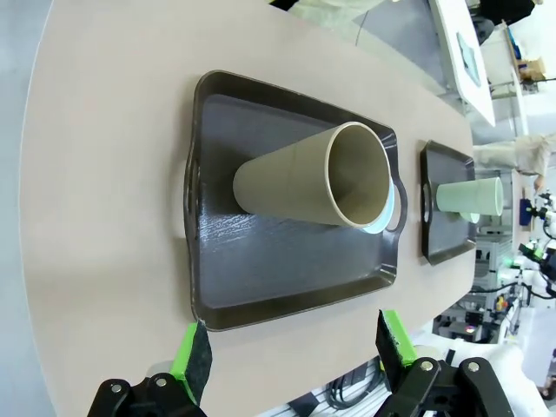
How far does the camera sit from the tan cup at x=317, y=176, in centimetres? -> About 22.7 cm.
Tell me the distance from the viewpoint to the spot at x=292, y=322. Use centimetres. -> Close to 42.2 cm.
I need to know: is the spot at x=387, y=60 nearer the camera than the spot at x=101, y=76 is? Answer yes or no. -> No.
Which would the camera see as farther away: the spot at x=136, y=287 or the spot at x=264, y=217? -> The spot at x=264, y=217.
